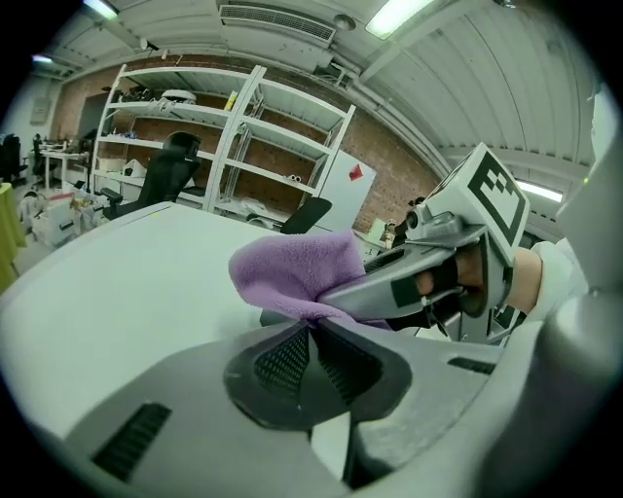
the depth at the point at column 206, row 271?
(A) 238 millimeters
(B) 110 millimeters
(A)
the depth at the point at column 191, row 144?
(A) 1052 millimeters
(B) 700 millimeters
(B)
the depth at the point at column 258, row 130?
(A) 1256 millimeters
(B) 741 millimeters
(A)
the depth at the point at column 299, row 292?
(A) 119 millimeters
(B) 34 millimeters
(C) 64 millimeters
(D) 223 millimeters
(A)
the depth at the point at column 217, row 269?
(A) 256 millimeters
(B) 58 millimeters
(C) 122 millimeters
(A)
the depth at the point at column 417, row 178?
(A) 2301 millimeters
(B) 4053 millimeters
(A)
